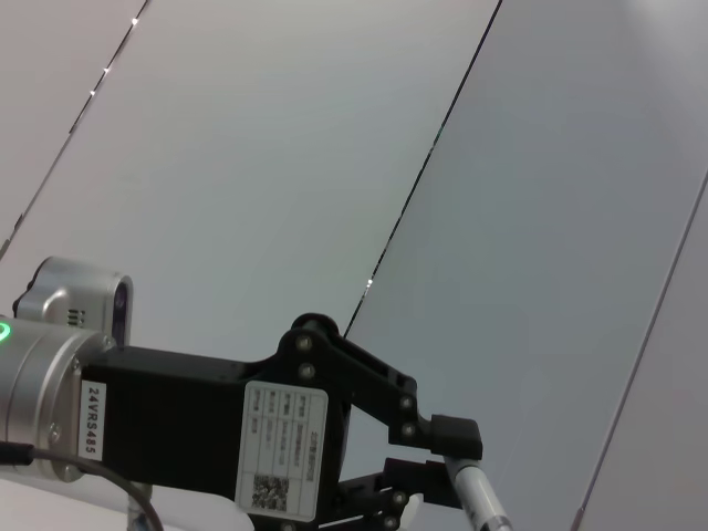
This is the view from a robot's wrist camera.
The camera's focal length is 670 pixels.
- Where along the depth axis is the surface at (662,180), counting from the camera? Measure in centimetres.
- Approximately 62.5 centimetres
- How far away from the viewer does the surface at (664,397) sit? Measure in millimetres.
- Approximately 534 millimetres
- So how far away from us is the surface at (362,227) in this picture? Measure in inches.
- Approximately 34.1 inches
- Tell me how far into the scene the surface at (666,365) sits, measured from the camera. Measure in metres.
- Approximately 0.545 metres
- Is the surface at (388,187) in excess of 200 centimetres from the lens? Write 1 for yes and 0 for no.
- 0
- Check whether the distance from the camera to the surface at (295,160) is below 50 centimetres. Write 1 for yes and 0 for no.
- 0
